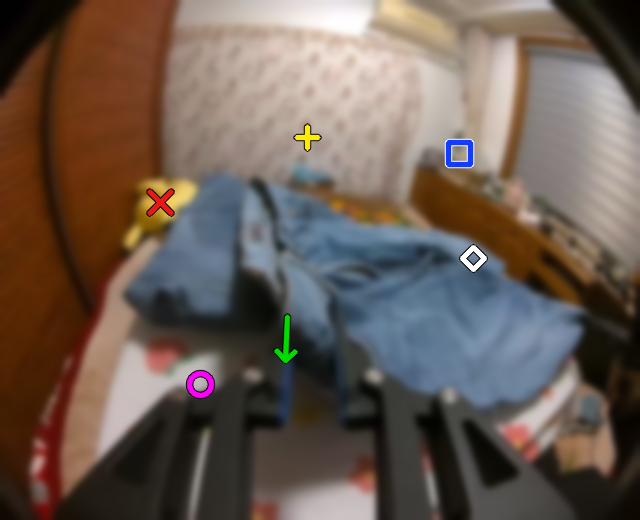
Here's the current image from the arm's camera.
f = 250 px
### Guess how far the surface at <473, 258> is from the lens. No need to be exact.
402 mm.

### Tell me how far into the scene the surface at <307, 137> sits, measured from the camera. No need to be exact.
1802 mm.

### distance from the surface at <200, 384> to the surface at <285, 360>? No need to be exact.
154 mm.

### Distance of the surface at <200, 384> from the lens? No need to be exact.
187 mm.

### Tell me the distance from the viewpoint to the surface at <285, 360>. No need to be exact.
83 mm.

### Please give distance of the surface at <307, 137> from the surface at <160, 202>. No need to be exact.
1422 mm.

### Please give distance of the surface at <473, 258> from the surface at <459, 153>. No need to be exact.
1938 mm.

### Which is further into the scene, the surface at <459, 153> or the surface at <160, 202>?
The surface at <459, 153>.

